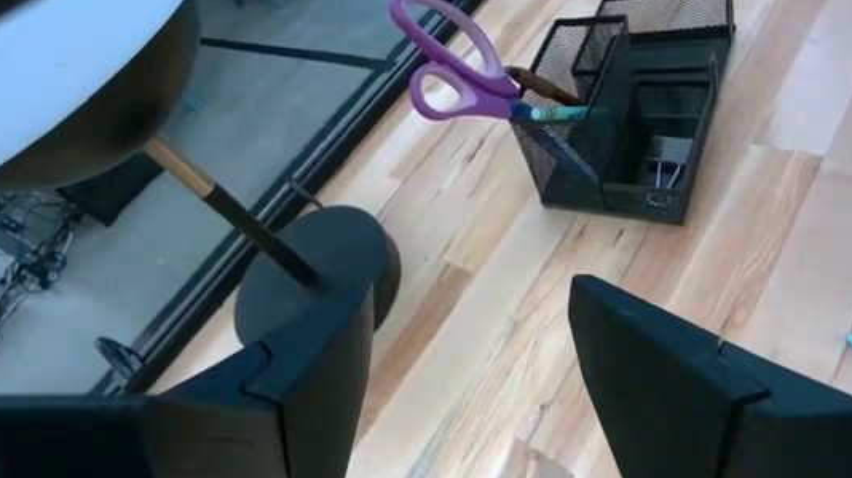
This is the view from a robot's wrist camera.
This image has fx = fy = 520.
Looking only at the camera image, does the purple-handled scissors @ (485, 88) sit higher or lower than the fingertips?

The purple-handled scissors @ (485, 88) is higher in the camera image.

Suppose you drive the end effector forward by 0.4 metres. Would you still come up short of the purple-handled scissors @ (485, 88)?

no

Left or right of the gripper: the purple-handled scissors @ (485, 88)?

Pretty sure it's right.

